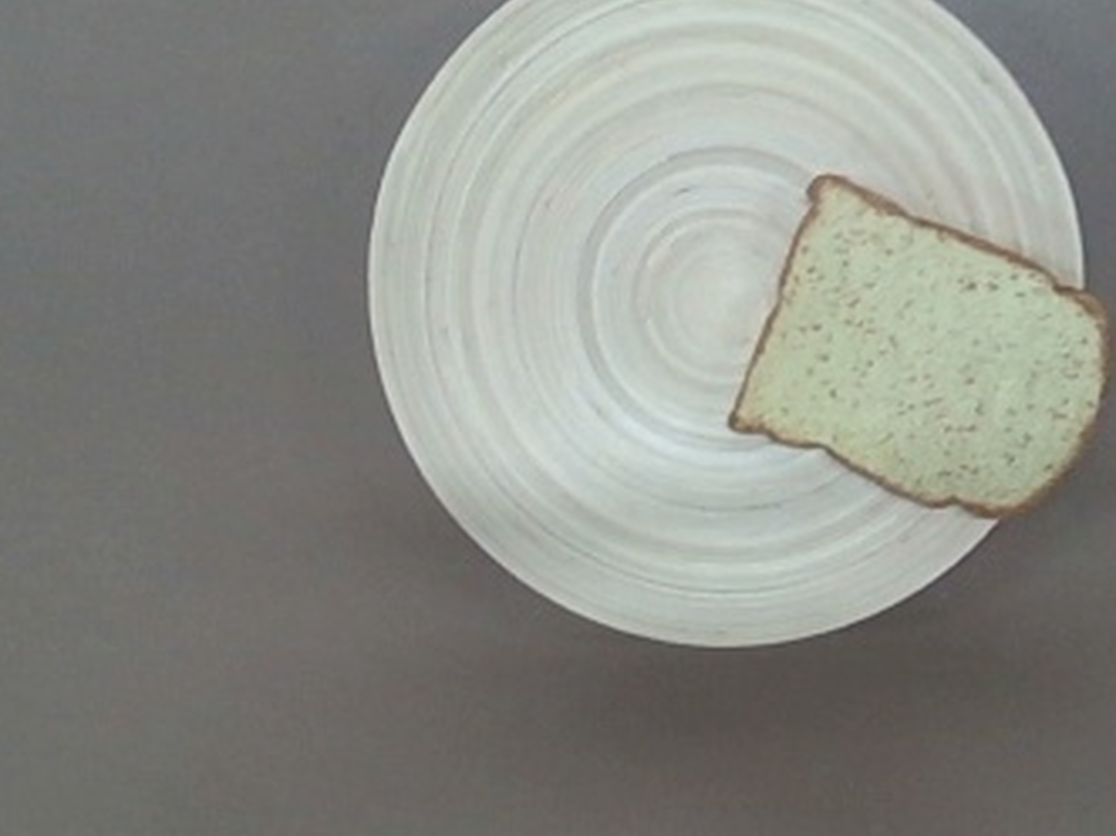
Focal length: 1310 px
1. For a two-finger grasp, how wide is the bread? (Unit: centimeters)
around 13.8 cm
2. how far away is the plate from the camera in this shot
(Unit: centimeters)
around 57.6 cm
